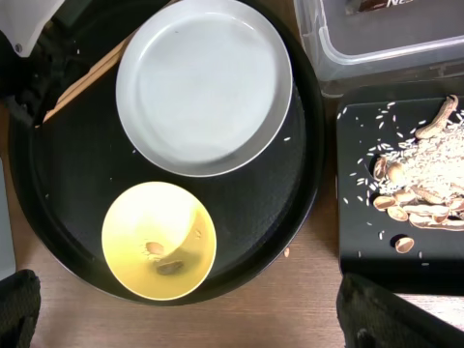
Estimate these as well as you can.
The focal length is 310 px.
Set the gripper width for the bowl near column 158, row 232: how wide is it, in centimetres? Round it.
11
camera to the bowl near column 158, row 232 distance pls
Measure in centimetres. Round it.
34
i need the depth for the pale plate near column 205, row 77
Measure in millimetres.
349
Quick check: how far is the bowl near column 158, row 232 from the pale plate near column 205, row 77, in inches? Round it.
7
